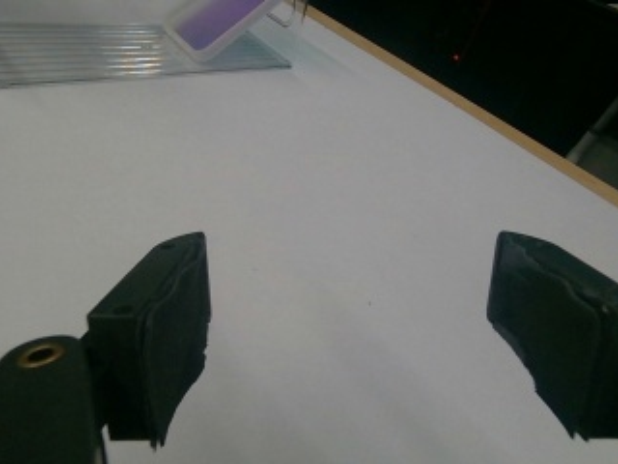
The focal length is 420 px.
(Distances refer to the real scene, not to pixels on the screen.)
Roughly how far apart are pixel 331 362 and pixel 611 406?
122 millimetres

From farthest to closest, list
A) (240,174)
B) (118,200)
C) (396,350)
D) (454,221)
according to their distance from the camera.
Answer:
(454,221) > (240,174) > (118,200) > (396,350)

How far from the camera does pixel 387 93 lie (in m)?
0.416

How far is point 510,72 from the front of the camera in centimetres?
164.1

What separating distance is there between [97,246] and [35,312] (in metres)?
0.040

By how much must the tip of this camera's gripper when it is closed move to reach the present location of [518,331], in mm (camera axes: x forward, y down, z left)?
(-25, 14, -34)

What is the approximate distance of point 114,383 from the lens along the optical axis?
6.5cm

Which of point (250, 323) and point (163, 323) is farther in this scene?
point (250, 323)

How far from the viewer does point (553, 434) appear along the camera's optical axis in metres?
0.182

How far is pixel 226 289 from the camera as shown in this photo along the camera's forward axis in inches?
7.64

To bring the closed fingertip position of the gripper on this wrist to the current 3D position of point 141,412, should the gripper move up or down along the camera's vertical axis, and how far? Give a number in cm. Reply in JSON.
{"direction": "down", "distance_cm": 2.2}

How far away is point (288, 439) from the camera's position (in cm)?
15.2

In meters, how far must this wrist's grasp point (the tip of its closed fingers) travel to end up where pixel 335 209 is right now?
0.147

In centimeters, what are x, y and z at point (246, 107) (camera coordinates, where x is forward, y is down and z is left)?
(32.2, -9.5, 4.8)

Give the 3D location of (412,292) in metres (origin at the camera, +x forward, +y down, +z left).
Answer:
(0.223, 0.032, -0.055)

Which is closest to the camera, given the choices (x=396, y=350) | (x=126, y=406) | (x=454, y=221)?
(x=126, y=406)

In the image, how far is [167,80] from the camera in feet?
1.055

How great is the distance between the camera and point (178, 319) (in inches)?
3.04

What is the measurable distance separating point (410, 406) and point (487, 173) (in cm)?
23.8

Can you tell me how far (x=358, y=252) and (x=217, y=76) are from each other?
207 mm

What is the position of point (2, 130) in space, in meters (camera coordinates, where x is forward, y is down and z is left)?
(0.232, -0.056, 0.170)

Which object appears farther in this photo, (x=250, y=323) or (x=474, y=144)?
(x=474, y=144)

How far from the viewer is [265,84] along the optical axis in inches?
14.20

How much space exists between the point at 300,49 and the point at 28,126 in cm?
28.8

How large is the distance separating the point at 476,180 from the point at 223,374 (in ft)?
0.838

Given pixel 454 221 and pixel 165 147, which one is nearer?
pixel 165 147

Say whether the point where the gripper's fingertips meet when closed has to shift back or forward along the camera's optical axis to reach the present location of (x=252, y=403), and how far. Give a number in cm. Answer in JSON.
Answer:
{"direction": "forward", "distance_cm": 4.6}
